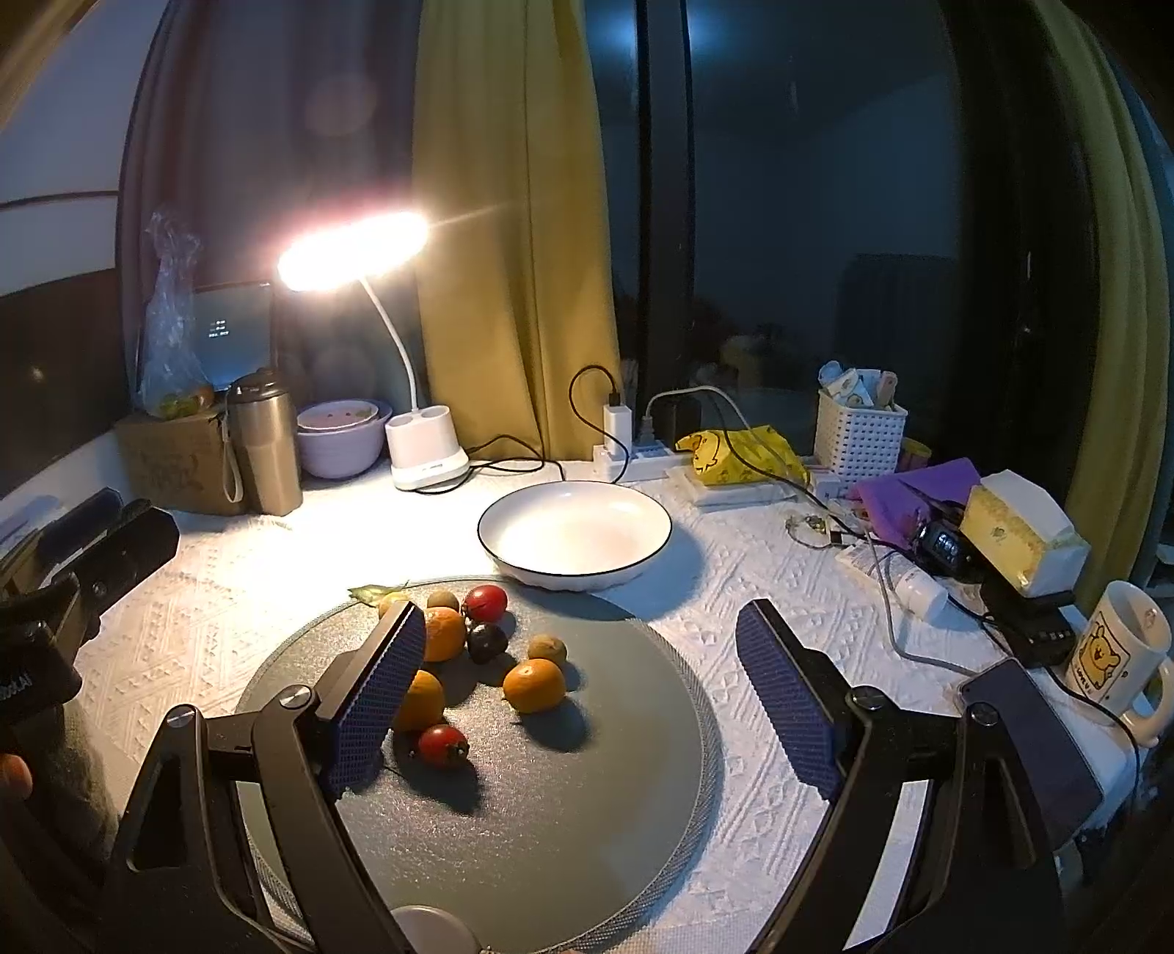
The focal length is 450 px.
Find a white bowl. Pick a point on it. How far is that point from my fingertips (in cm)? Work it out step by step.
Where the fingertips would meet: pixel (585, 604), depth ≈ 12.9 cm
White bowl: pixel (569, 534), depth ≈ 43.6 cm
Forward = object depth - fingertip depth = 43.6 - 12.9 = 30.7 cm
Right of the fingertips ≈ -1.4 cm
Down from the fingertips ≈ 1.6 cm
Total distance = sqrt(forward^2 + right^2 + down^2) = sqrt(30.7^2 + (-1.4)^2 + 1.6^2) = 30.8 cm
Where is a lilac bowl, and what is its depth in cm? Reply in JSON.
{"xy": [344, 452], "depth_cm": 51.9}
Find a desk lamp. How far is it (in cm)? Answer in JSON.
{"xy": [323, 260], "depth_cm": 35.9}
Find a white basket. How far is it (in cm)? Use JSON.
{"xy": [858, 442], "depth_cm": 46.2}
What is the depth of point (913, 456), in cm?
46.3
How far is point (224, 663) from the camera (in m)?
0.248
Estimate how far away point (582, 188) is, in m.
0.432
